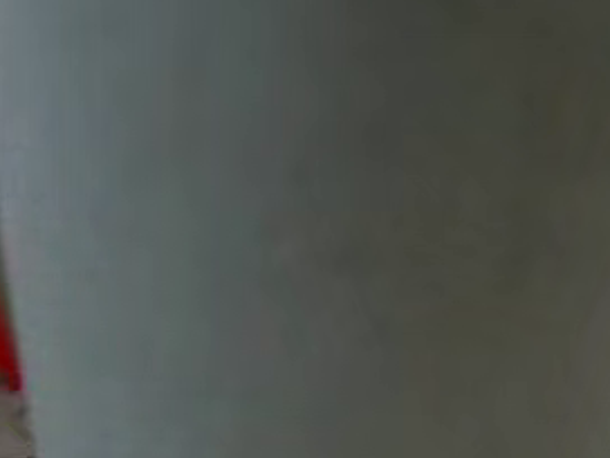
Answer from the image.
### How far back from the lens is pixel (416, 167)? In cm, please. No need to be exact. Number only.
5

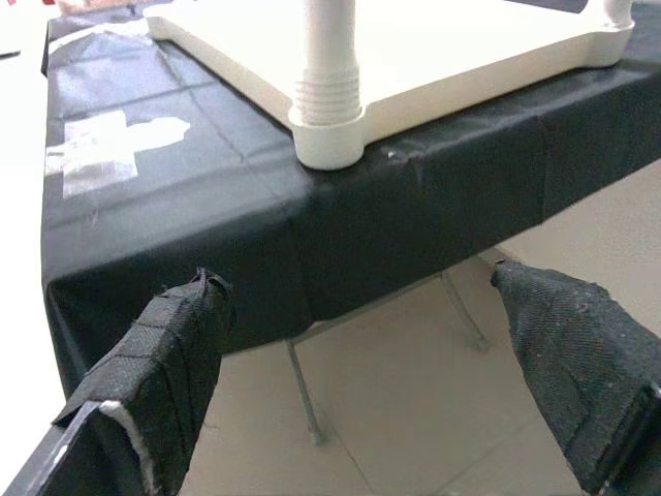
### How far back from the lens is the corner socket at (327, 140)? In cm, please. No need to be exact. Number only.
29

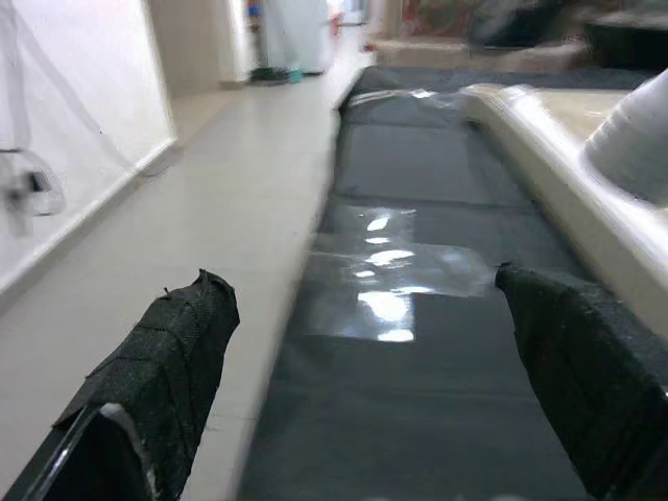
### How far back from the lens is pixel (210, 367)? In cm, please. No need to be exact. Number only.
8

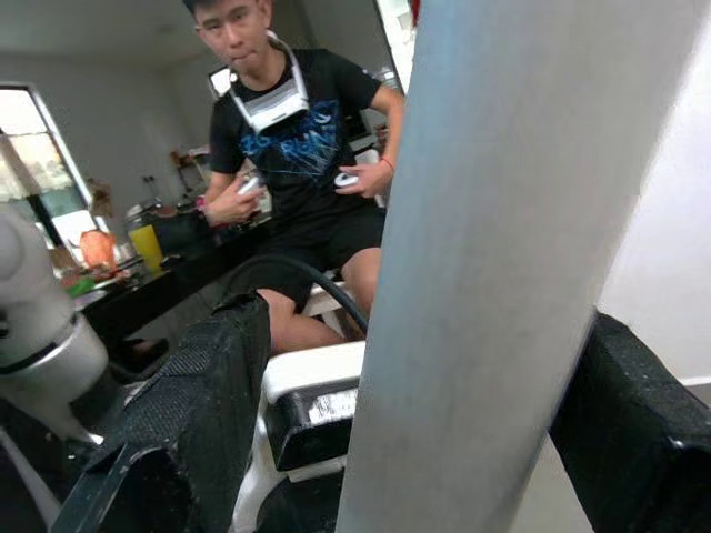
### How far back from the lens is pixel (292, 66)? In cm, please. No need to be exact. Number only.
100

